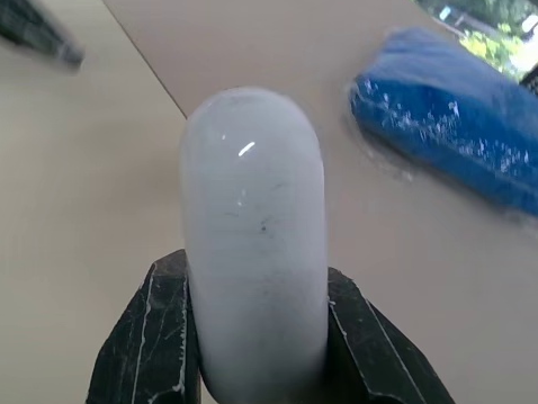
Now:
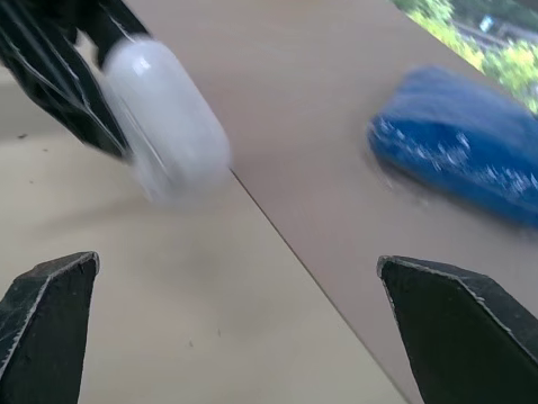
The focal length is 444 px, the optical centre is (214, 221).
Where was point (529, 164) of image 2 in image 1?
[521, 138]
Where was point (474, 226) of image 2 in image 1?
[458, 204]
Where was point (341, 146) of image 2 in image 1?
[318, 109]
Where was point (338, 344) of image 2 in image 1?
hidden
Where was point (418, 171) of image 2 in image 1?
[401, 140]
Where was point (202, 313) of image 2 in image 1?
hidden
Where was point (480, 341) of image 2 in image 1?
on the gripper
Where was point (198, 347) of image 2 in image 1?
hidden
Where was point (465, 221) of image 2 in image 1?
[449, 197]
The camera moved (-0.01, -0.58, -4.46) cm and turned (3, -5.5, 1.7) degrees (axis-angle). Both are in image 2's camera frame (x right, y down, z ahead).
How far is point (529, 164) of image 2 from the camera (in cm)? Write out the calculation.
Same point in image 1: (521, 138)
Lens distortion: small
Corrected for the turn = (521, 138) rotated by (-3, 5.5, -1.7) degrees = (583, 146)
Disparity in x = 583 − 529 = 54 px
Pixels from centre = 583 − 214 = 369 px
Depth = (focal length × move right − pixels from centre × move ahead) / disparity = (444 × (-0.01) − 369 × (-4.46)) / 54 = (-4.44 − (-1645.74)) / 54 = 1641.3 / 54 = 30.4 cm
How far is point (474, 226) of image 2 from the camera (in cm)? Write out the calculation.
Same point in image 1: (458, 204)
Lens distortion: small
Corrected for the turn = (458, 204) rotated by (-3, 5.5, -1.7) degrees = (516, 219)
Disparity in x = 516 − 474 = 42 px
Pixels from centre = 516 − 214 = 302 px
Depth = (focal length × move right − pixels from centre × move ahead) / disparity = (444 × (-0.01) − 302 × (-4.46)) / 42 = (-4.44 − (-1346.92)) / 42 = 1342.48 / 42 = 32.0 cm
